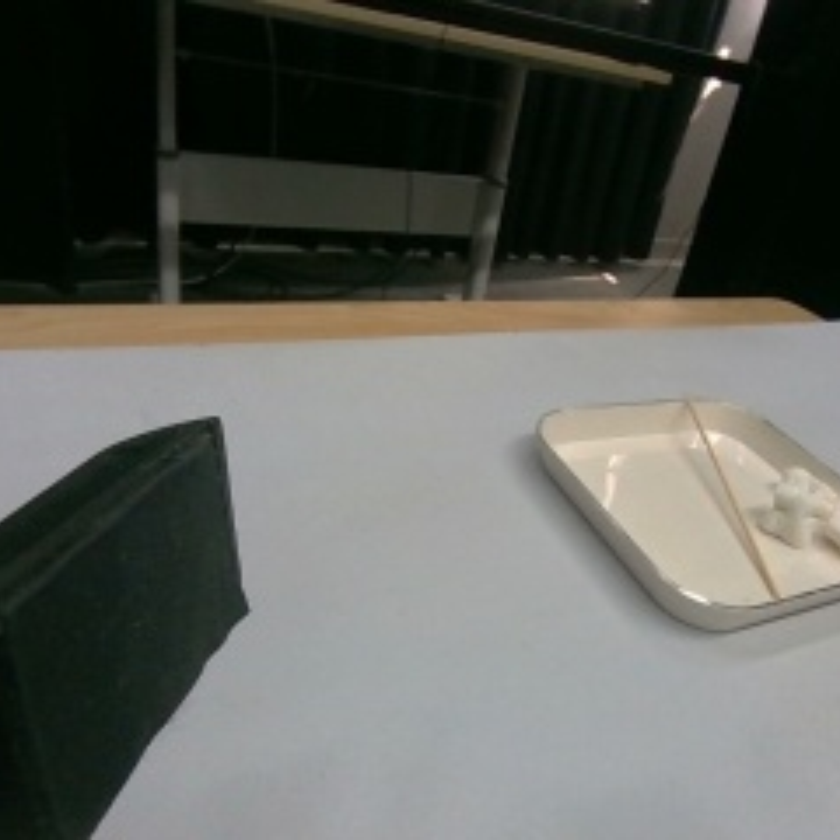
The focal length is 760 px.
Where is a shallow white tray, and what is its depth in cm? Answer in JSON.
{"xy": [624, 456], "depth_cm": 40.2}
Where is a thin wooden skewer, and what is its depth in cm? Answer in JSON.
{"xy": [750, 544], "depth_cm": 35.6}
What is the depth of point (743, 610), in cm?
29.3
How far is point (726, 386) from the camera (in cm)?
51.4
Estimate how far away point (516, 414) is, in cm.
42.1
